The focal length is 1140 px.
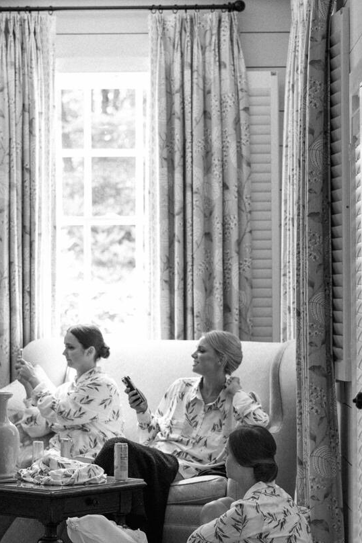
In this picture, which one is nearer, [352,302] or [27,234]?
[352,302]

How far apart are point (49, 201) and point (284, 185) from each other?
1.52 meters

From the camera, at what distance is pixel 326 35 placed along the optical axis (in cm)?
482

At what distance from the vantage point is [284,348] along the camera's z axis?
583 centimetres

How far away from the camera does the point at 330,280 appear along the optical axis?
477 cm

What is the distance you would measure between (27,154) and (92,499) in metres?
2.54

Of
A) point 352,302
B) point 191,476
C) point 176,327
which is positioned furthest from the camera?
point 176,327

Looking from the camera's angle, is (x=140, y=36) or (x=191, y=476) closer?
(x=191, y=476)

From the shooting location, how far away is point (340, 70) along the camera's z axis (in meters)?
4.61

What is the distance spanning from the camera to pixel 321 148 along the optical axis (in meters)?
4.79

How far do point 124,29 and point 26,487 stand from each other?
307 cm

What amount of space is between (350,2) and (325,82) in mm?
384

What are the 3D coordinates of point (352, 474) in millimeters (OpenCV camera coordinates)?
(692, 816, 4592)

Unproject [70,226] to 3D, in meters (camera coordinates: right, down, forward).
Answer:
(-0.67, -0.27, 6.86)

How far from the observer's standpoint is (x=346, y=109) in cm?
453

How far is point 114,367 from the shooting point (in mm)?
6282

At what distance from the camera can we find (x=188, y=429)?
18.3 feet

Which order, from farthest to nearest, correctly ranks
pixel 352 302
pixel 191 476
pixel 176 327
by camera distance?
pixel 176 327 > pixel 191 476 > pixel 352 302

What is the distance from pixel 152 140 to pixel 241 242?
2.60ft

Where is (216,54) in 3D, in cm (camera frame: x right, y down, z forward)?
(21, -126, 659)

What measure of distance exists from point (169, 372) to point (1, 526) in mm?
1280

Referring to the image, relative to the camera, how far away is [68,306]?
22.5 feet
